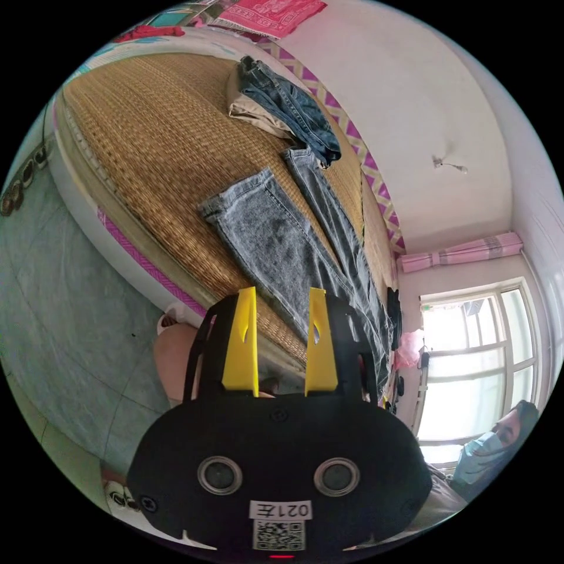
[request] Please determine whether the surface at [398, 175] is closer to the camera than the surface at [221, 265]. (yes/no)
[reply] no
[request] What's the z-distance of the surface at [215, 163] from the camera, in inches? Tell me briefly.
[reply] Measured from the camera, the surface at [215, 163] is 12.2 inches away.
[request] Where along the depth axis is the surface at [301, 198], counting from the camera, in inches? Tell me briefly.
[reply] The surface at [301, 198] lies at roughly 22.0 inches from the camera.
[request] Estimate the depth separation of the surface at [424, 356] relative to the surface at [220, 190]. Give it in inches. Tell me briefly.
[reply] The range offset of the surface at [424, 356] beyond the surface at [220, 190] is 66.4 inches.
